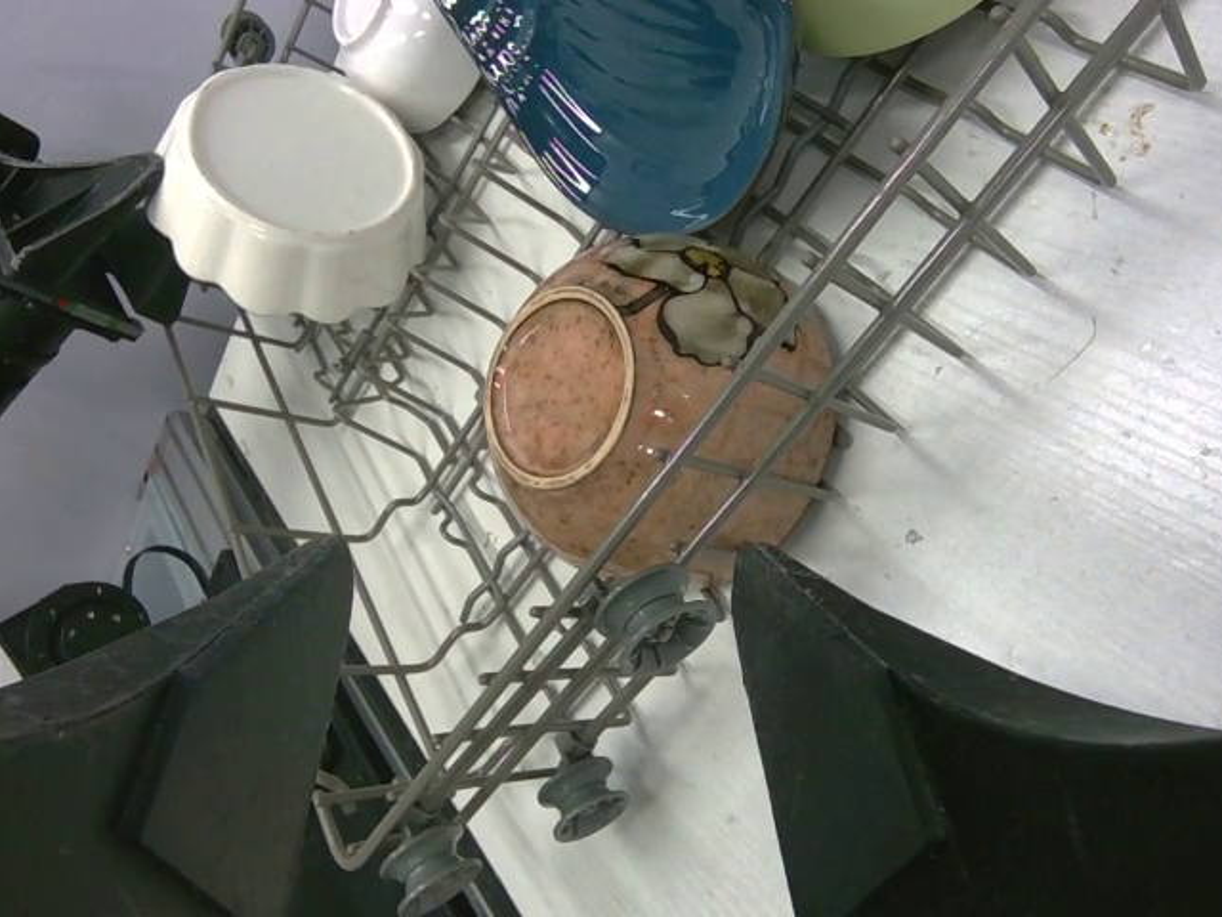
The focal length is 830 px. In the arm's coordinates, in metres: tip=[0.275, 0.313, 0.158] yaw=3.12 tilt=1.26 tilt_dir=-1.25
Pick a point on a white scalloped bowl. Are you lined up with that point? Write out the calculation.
White scalloped bowl: at (291, 218)
Spot straight below the gripper: (896, 600)
Gap right in the image ≈ -0.226 m
Gap up in the image ≈ 0.181 m
Image right, in the arm's axes = (cos(yaw), sin(yaw)) = (cos(3.12), sin(3.12)) = (-1.000, 0.022)
Image up, in the arm's axes = (-sin(yaw), cos(yaw)) = (-0.022, -1.000)
Move = gap right · image right + gap up · image up = -0.226 · (-1.000, 0.022) + 0.181 · (-0.022, -1.000) = (0.222, -0.186) m
Target = tip + move = (0.275, 0.313) + (0.222, -0.186) = (0.497, 0.127) m
Distance to move = √(0.222² + (-0.186)²) = 0.290 m
Lined up (within 0.02 m)? 0.290 ≥ 0.02, so no
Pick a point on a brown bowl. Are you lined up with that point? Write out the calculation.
Brown bowl: at (627, 339)
Spot straight below the gripper: (896, 600)
Gap right in the image ≈ -0.042 m
Gap up in the image ≈ 0.075 m
Image right, in the arm's axes = (cos(yaw), sin(yaw)) = (cos(3.12), sin(3.12)) = (-1.000, 0.022)
Image up, in the arm's axes = (-sin(yaw), cos(yaw)) = (-0.022, -1.000)
Move = gap right · image right + gap up · image up = -0.042 · (-1.000, 0.022) + 0.075 · (-0.022, -1.000) = (0.040, -0.076) m
Target = tip + move = (0.275, 0.313) + (0.040, -0.076) = (0.315, 0.237) m
Distance to move = √(0.040² + (-0.076)²) = 0.086 m
Lined up (within 0.02 m)? 0.086 ≥ 0.02, so no
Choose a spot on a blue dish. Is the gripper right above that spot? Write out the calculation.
Blue dish: at (638, 85)
Spot straight below the gripper: (896, 600)
Gap right in the image ≈ -0.049 m
Gap up in the image ≈ 0.177 m
Image right, in the arm's axes = (cos(yaw), sin(yaw)) = (cos(3.12), sin(3.12)) = (-1.000, 0.022)
Image up, in the arm's axes = (-sin(yaw), cos(yaw)) = (-0.022, -1.000)
Move = gap right · image right + gap up · image up = -0.049 · (-1.000, 0.022) + 0.177 · (-0.022, -1.000) = (0.045, -0.178) m
Target = tip + move = (0.275, 0.313) + (0.045, -0.178) = (0.320, 0.135) m
Distance to move = √(0.045² + (-0.178)²) = 0.184 m
Lined up (within 0.02 m)? 0.184 ≥ 0.02, so no
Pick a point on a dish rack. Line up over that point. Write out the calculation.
Dish rack: at (413, 453)
Spot straight below the gripper: (896, 600)
Gap right in the image ≈ -0.249 m
Gap up in the image ≈ 0.089 m
Image right, in the arm's axes = (cos(yaw), sin(yaw)) = (cos(3.12), sin(3.12)) = (-1.000, 0.022)
Image up, in the arm's axes = (-sin(yaw), cos(yaw)) = (-0.022, -1.000)
Move = gap right · image right + gap up · image up = -0.249 · (-1.000, 0.022) + 0.089 · (-0.022, -1.000) = (0.247, -0.094) m
Target = tip + move = (0.275, 0.313) + (0.247, -0.094) = (0.522, 0.219) m
Distance to move = √(0.247² + (-0.094)²) = 0.264 m
Lined up already (within 0.02 m)? 0.264 ≥ 0.02, so no
